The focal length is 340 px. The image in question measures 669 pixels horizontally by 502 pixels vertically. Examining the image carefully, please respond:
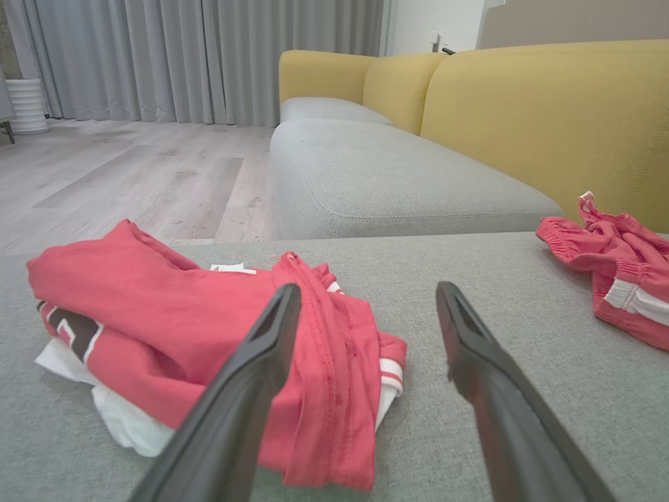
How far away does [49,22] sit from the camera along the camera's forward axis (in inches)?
112.97

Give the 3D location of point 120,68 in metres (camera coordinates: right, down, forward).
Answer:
(-1.826, -1.560, 3.084)

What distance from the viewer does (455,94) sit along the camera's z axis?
126.4 cm

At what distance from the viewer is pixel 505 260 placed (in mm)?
344

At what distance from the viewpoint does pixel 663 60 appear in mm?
553

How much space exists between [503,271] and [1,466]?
0.37 metres

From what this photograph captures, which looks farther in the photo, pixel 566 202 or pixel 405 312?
pixel 566 202

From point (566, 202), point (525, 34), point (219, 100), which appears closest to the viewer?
point (566, 202)

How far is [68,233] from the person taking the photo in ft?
3.98

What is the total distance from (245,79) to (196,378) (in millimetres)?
3584

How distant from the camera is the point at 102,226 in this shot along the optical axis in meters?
1.26

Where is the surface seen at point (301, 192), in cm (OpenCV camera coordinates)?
(-6.6, -11.9, 71.5)

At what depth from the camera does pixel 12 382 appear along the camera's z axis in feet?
0.66

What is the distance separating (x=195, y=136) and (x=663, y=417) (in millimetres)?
3057

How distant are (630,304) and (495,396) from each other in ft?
0.81

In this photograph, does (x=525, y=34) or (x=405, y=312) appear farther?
(x=525, y=34)

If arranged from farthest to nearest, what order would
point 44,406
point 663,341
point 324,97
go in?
point 324,97
point 663,341
point 44,406

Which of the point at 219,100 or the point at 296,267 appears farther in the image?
the point at 219,100

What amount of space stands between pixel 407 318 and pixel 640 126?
2.214 ft

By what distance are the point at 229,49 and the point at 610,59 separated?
10.527ft

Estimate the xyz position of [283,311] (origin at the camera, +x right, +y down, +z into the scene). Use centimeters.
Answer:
(-1.3, 1.6, 9.2)

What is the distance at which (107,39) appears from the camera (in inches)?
117.58

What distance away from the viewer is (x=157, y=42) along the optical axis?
3047 mm
